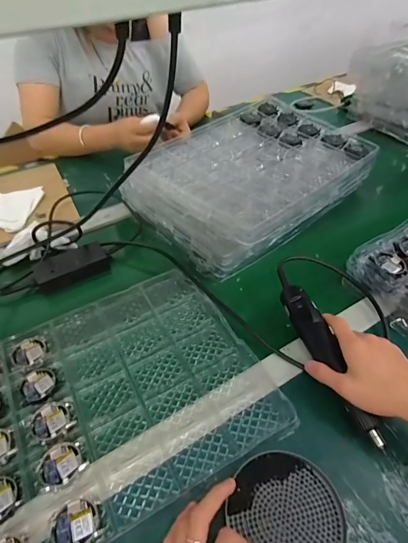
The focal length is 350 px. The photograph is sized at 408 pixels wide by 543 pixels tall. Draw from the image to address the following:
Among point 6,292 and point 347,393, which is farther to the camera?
point 6,292

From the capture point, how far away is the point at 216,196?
574 mm

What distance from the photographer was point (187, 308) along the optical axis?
1.789 ft

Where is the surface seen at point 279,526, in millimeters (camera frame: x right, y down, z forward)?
(74, 251, 343)

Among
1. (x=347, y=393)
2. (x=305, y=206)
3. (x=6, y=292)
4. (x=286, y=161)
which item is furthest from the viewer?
(x=286, y=161)

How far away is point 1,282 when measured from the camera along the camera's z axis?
599mm

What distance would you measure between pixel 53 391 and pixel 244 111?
0.700 m

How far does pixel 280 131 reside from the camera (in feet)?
2.512

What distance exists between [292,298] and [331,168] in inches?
12.99

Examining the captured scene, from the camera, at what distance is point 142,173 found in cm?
62.0

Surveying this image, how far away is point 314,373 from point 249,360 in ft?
0.280

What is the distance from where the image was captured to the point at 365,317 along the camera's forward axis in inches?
20.64

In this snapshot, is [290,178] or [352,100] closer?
[290,178]

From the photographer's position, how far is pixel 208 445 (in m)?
0.398

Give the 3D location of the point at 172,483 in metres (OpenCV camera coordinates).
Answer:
(-0.034, 0.227, 0.372)

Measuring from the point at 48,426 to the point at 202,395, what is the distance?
0.614 ft

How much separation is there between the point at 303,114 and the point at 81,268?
2.063 ft

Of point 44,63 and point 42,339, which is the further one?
point 44,63

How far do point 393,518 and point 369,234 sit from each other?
888mm

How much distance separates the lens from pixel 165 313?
0.541 m

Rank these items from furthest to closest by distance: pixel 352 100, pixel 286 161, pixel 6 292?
pixel 352 100
pixel 286 161
pixel 6 292

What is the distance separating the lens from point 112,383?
0.461 m

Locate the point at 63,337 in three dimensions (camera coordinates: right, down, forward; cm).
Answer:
(-20.6, 9.7, 51.2)
